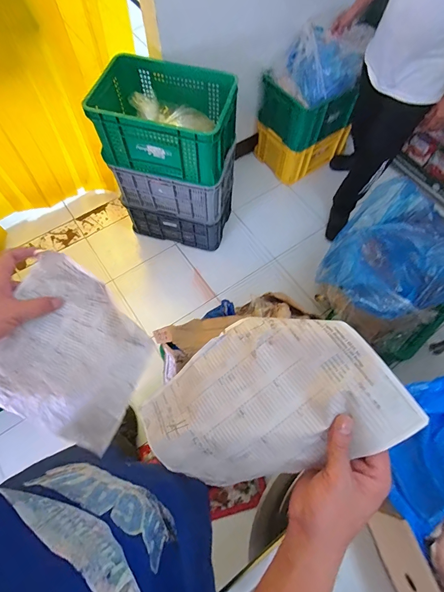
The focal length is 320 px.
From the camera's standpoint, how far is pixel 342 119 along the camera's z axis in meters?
1.653

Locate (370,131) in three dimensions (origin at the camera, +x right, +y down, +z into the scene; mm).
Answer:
(781, -865, 1705)

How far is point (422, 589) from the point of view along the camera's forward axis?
0.499 m

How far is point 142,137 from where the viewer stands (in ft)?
3.842

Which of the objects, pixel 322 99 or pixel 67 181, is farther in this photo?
pixel 67 181

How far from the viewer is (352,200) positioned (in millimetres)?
1667

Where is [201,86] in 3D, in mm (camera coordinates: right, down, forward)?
(-81, -812, 1254)

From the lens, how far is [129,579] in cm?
28.1

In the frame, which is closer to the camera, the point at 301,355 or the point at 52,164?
the point at 301,355

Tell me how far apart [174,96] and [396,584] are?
5.123ft

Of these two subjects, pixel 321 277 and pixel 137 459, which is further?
pixel 321 277

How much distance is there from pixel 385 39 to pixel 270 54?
0.562 metres

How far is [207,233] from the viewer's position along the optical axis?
1561 mm

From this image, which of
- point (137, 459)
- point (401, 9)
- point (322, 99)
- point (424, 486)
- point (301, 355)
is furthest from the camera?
point (322, 99)

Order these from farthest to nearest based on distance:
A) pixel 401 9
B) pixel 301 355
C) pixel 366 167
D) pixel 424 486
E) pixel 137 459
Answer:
pixel 366 167 > pixel 401 9 > pixel 424 486 > pixel 137 459 > pixel 301 355

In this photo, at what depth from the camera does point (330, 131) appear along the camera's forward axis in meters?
1.692

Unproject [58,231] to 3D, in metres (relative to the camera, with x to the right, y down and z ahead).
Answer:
(-0.867, -0.341, 1.714)

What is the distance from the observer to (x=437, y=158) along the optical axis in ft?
5.343

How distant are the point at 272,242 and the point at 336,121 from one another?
675 mm

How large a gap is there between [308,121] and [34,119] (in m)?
1.292

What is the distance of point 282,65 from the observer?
60.38 inches

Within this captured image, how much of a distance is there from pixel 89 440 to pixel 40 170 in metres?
1.699

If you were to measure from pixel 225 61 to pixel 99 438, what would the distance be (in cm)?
164.0
